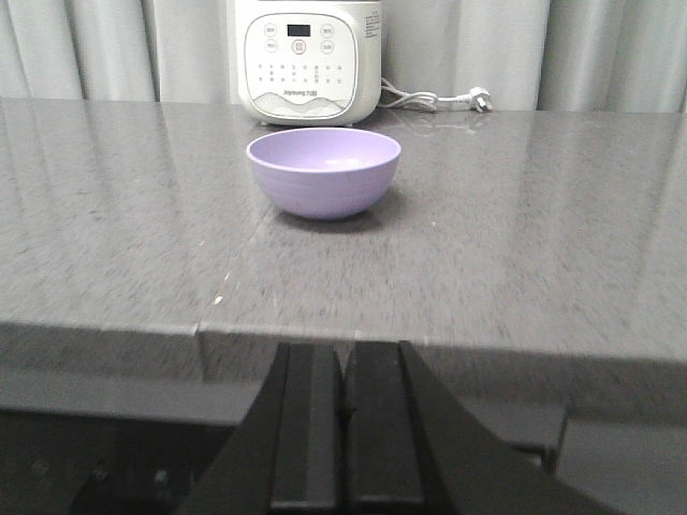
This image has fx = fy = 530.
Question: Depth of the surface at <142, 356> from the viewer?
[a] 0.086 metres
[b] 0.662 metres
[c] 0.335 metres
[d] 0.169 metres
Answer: [c]

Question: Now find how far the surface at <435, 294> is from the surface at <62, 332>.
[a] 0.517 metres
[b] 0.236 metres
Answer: [b]

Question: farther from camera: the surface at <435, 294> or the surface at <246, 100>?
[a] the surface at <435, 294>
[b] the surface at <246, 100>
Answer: [b]

